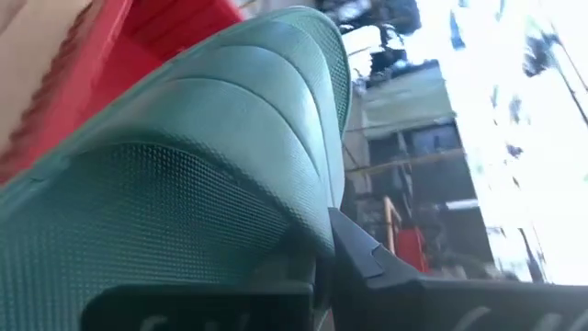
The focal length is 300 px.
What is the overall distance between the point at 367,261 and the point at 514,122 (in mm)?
4614

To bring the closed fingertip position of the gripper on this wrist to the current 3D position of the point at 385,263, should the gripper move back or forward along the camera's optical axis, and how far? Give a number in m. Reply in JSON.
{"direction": "back", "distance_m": 0.043}

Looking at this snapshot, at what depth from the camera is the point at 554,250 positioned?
3.268 meters

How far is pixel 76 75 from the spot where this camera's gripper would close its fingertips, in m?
0.271

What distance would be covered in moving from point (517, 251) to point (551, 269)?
339 mm

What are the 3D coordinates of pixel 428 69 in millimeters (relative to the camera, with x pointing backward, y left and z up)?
(-4395, -2018, 1453)

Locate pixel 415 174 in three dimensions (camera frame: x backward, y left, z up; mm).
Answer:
(-4100, -1699, -89)

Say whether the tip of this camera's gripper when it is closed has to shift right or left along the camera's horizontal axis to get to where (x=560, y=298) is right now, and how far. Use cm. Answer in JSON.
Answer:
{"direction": "right", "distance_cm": 2.2}

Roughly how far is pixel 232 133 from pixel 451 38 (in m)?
5.126

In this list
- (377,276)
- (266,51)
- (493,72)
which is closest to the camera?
(377,276)

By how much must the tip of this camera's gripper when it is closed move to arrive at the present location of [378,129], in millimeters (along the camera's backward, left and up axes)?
(-4376, -1292, 597)

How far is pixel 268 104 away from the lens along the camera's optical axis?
105 mm

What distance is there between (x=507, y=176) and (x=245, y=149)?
443.7cm

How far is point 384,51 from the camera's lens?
462.3 cm

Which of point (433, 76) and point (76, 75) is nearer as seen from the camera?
point (76, 75)

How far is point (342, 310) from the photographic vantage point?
75 millimetres

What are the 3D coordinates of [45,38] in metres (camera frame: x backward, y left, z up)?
(-0.429, 0.357, 0.188)

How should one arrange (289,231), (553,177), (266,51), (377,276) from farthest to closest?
(553,177), (266,51), (289,231), (377,276)

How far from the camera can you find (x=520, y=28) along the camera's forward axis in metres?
3.831

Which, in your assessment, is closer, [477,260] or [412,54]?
[477,260]

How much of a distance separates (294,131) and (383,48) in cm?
506.2

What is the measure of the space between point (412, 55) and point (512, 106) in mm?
1520

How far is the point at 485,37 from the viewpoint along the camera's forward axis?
4.055 metres

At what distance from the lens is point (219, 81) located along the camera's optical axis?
0.336 feet

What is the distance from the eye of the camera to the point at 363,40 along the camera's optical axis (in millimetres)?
4697

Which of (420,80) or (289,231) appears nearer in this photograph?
(289,231)

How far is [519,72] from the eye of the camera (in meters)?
3.761
